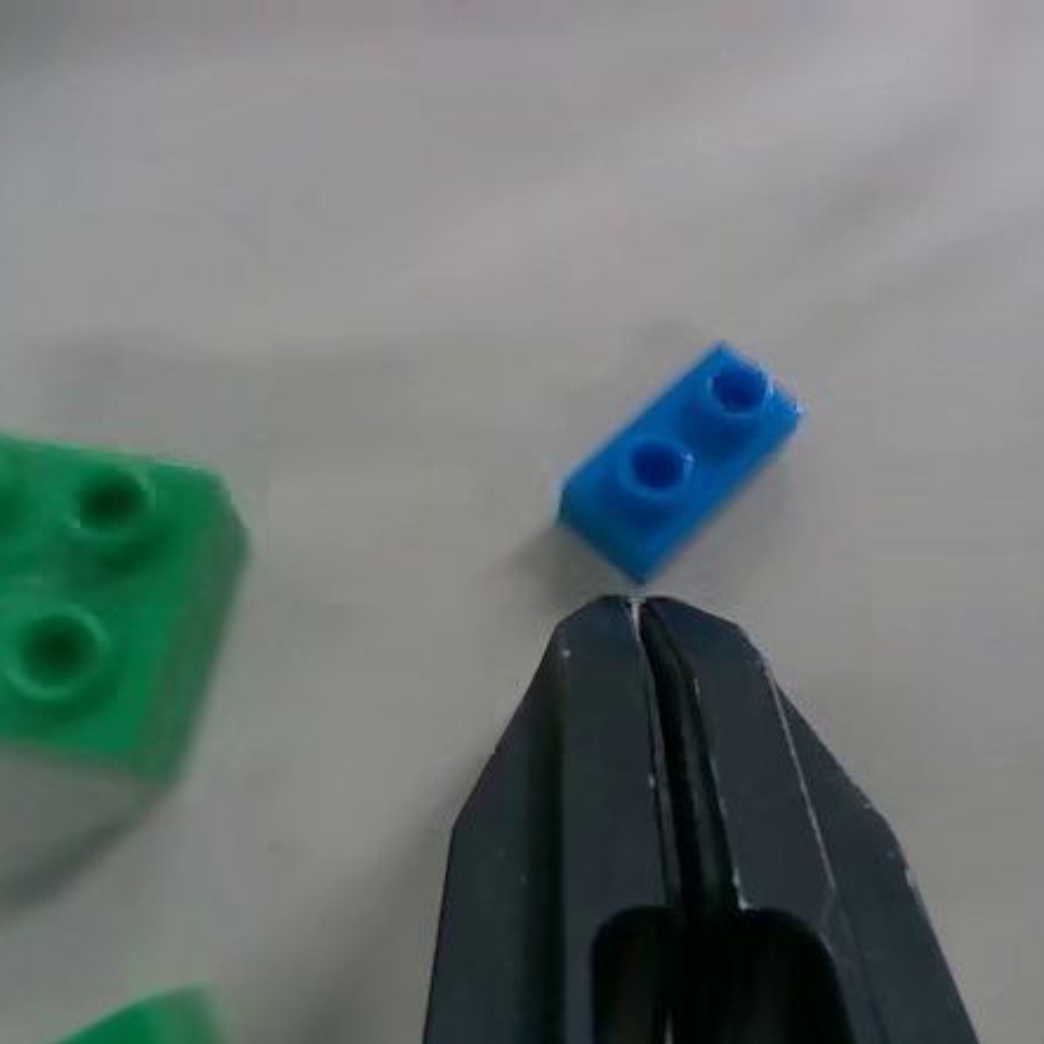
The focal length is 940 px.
Query: Please give distance of the green block at pixel 38,606 from the small blue brick at pixel 656,481. Give it in centimetres. Roughly is fine.
Result: 7 cm
Query: Can you estimate how long the small blue brick at pixel 656,481 is in centimetres? Roughly is fine.
Result: 3 cm
Query: How far does the green block at pixel 38,606 lie from the point of view of this shot in centimetres? Roughly is fine.
Result: 10 cm
Query: Check whether the width of the small blue brick at pixel 656,481 is under 3.7 cm.
Result: yes
Query: How much distance separates the camera from the small blue brick at pixel 656,481 in centimetres? Roughly is fine.
Result: 12 cm
